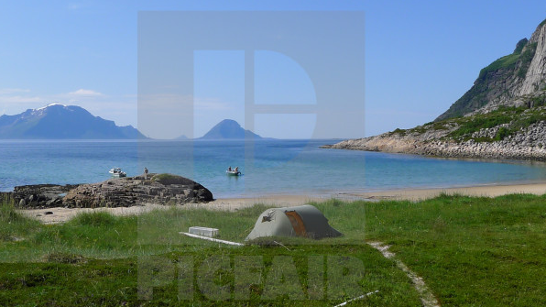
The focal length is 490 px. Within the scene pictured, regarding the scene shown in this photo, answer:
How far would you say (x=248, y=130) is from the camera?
19391 mm

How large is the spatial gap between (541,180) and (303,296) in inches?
2382

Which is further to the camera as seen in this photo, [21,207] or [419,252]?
[21,207]

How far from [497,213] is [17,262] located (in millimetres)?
25548

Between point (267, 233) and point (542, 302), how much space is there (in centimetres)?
1048

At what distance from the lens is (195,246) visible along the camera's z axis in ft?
64.1

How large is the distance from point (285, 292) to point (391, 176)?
66233 millimetres

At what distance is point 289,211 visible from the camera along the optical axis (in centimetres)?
2128

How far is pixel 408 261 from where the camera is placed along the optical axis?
1708cm

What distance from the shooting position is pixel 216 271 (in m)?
14.4

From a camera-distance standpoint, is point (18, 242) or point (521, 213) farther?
point (521, 213)

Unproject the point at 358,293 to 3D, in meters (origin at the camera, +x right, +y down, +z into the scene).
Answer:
(2.18, 3.58, 13.14)

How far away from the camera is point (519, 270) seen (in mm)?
15883

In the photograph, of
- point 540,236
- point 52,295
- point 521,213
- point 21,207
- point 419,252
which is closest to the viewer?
point 52,295

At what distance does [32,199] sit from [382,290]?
36.6 metres

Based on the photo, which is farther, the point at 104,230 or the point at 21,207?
the point at 21,207

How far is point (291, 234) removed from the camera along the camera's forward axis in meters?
20.6

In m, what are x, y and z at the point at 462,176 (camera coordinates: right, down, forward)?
(27.86, 3.20, 74.41)

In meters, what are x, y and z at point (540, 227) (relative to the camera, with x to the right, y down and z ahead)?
(13.22, 3.61, 25.39)

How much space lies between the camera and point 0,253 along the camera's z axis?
18.0m

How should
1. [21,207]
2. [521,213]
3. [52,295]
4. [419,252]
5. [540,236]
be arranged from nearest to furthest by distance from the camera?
[52,295]
[419,252]
[540,236]
[521,213]
[21,207]

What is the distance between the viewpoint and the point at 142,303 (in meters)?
11.3

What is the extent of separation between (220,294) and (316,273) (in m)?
3.45
